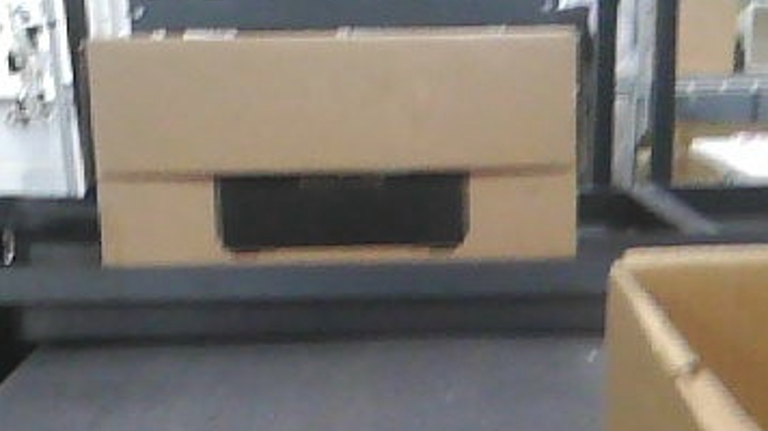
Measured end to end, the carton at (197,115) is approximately 18 inches.
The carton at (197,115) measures 8 inches across.
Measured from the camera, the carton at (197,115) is 40 inches away.
